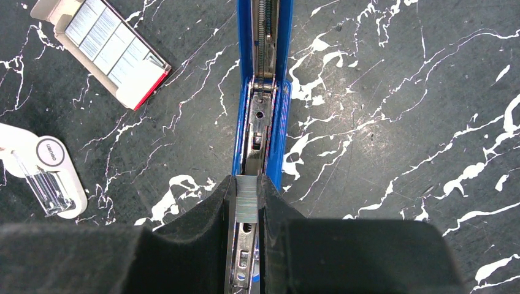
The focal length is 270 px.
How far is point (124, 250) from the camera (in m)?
0.032
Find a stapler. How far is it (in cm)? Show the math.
Position in the image: (35, 157)
Edge pixels: (6, 124), (82, 212)
Span in the image = √((82 − 6)² + (212 − 124)²) = 116 px
Physical span ≈ 7.9 cm
Distance from the camera = focal length × physical span / span in the image = 270 × 7.9 / 116 = 18.4 cm
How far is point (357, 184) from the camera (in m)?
0.182
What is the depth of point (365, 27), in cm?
15.8
